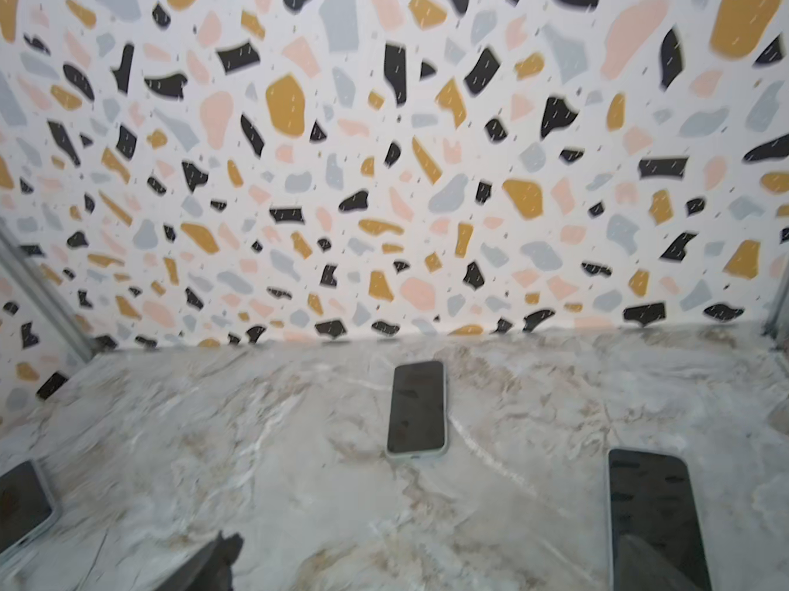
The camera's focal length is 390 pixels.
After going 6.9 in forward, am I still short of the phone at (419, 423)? yep
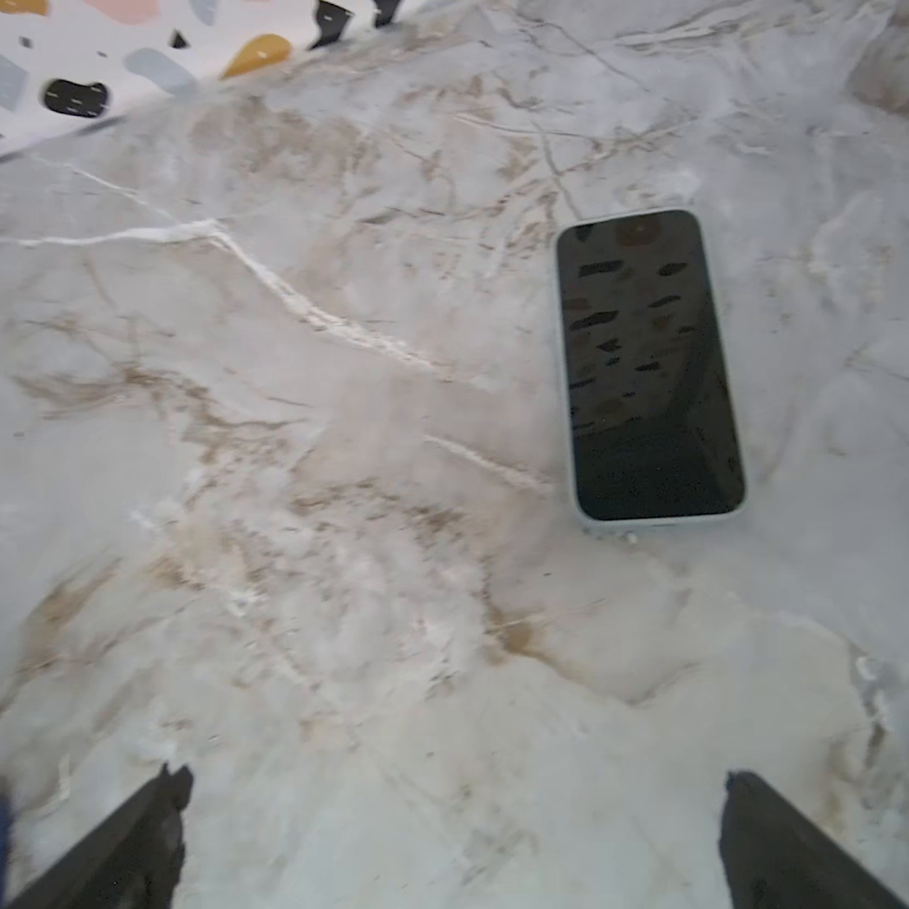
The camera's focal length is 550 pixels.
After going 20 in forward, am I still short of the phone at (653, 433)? nope
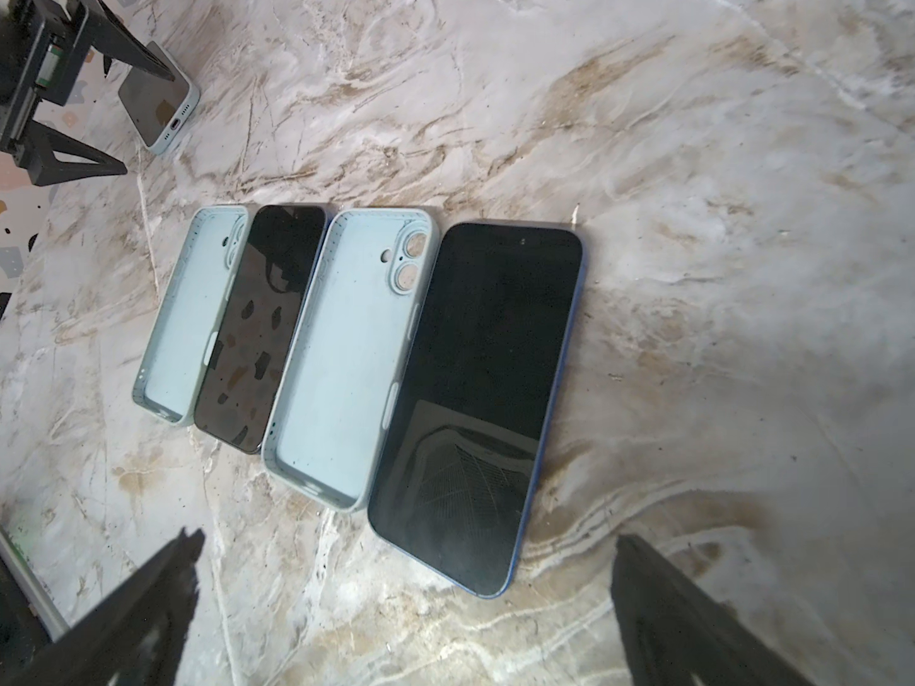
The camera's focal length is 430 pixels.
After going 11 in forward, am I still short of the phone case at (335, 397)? nope
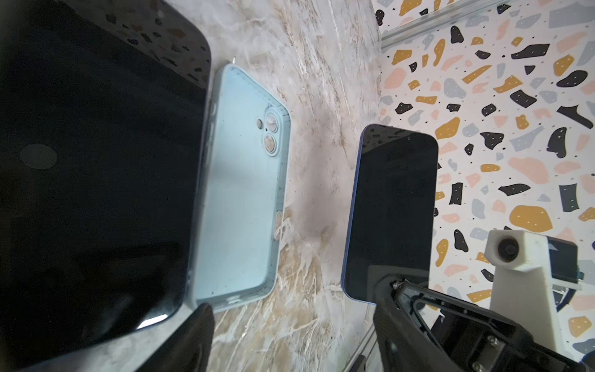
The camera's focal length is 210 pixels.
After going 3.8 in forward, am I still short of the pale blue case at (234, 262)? nope
